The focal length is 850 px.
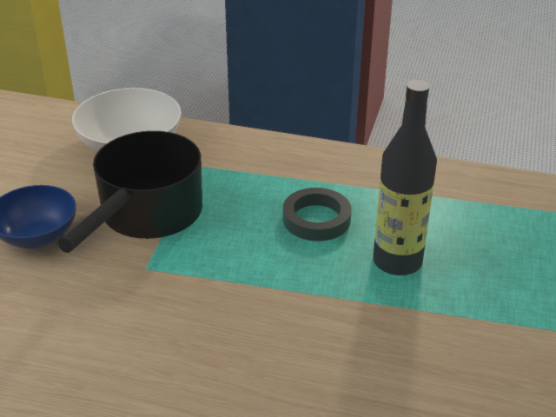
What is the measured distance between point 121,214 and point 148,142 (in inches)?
6.32

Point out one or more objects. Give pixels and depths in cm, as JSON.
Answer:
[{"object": "pot", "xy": [144, 171], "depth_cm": 144.6}, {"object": "bowl", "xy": [36, 215], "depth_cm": 136.5}]

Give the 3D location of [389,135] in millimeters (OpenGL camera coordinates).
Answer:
(433, 285, -3278)

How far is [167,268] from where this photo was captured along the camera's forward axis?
1275 millimetres

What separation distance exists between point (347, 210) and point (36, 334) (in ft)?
1.68

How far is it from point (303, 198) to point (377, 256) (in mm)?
181

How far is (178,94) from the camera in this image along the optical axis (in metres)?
3.52

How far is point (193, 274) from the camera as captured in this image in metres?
1.26

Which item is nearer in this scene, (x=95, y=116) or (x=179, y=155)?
(x=179, y=155)

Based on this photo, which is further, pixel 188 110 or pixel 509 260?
pixel 188 110

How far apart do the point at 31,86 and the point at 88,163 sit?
31.37 inches

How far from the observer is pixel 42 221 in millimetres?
1359

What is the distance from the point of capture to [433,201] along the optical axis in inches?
55.46

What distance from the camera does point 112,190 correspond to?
128.7 centimetres

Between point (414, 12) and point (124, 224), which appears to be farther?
point (414, 12)

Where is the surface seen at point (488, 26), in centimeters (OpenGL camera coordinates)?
(100.9, 87.2, -404.8)

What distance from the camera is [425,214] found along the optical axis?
120.6 centimetres

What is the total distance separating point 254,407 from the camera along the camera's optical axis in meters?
1.06
